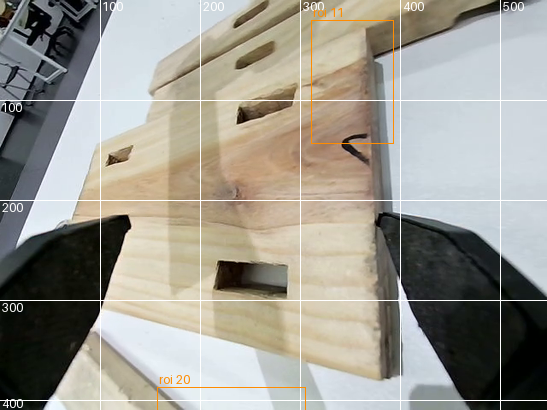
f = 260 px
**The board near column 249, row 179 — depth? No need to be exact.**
14 cm

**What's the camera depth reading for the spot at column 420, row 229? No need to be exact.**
7 cm

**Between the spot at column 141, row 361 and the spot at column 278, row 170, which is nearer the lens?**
the spot at column 278, row 170

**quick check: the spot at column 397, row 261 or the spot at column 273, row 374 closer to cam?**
the spot at column 397, row 261

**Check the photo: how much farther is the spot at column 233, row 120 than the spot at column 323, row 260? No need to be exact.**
6 cm

